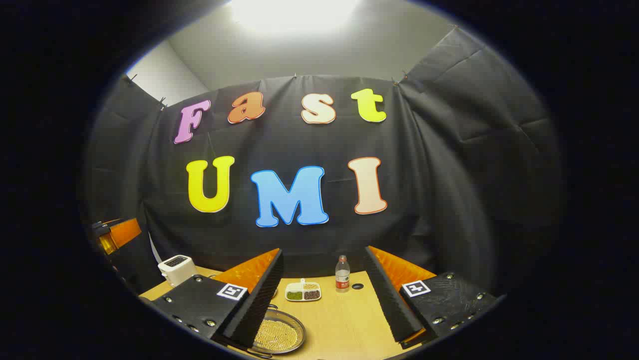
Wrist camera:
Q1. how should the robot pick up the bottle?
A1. grip it gently around the middle, keeping it upright

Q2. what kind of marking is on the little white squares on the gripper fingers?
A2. they have black and white square marker patterns, like printed tags.

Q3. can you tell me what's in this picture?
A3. it's a fisheye view of two gripper fingers over a light wooden table with a bottle, a round pan and a sectioned dish, in front of a black curtain with colorful letters on it.

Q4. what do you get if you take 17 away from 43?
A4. 43 minus 17 is 26.

Q5. Which is closer to the camera if you compare the divided tray seen at 303,292 and the spot at 221,144?
A5. the divided tray seen at 303,292

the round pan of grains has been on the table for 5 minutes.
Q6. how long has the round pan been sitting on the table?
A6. it's been there for 5 minutes.

